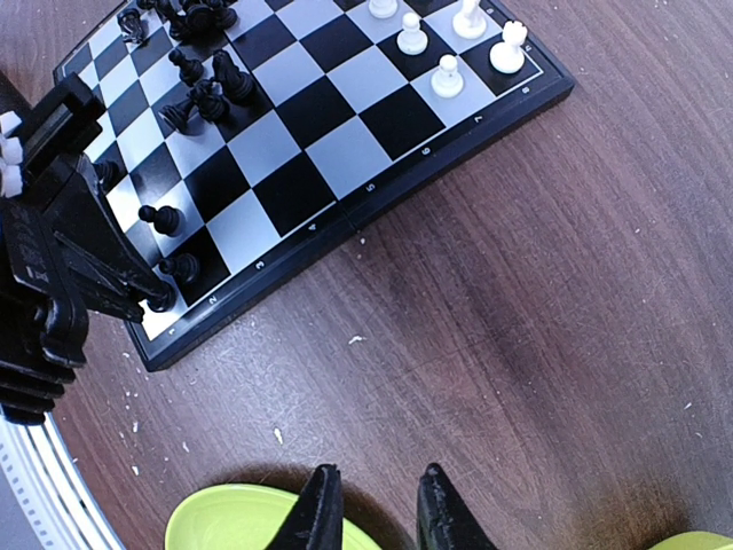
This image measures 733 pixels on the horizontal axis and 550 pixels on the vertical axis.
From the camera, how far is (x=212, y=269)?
0.613 feet

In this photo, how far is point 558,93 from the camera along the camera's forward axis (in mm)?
171

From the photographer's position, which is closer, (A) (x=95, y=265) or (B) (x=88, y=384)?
(A) (x=95, y=265)

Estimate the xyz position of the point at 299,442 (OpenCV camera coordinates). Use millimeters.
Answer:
(-39, 91, 191)

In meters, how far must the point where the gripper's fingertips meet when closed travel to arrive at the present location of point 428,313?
0.105

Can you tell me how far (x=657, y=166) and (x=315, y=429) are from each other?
24.1 centimetres

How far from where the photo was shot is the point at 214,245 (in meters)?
0.188

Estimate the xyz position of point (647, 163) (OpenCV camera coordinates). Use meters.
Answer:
(0.156, -0.062, 0.177)

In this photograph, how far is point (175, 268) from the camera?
0.183 metres

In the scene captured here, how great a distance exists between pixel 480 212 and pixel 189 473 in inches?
8.90

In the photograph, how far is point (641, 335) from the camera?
0.172m

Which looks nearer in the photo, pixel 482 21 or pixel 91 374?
pixel 482 21

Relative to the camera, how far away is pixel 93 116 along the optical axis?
107 millimetres

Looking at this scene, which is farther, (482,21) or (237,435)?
(237,435)

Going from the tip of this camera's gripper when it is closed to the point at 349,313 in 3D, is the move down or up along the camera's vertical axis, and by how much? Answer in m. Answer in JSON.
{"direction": "up", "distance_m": 0.034}

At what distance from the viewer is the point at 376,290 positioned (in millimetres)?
192

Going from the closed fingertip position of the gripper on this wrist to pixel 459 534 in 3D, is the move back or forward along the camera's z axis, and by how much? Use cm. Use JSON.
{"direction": "back", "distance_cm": 3.3}

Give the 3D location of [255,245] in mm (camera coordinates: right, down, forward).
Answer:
(-57, -13, 185)

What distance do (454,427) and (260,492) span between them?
105 millimetres

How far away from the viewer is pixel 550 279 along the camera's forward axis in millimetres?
181

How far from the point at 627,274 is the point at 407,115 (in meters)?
0.141

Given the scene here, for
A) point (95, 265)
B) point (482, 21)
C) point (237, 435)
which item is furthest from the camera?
point (237, 435)

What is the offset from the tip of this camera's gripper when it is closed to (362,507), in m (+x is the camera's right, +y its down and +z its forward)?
(-0.007, 0.072, 0.092)

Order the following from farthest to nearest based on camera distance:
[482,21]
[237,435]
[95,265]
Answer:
[237,435] > [482,21] > [95,265]

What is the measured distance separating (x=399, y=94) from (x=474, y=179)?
0.057 m

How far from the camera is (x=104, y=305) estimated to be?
140 millimetres

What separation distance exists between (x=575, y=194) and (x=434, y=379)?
0.395 ft
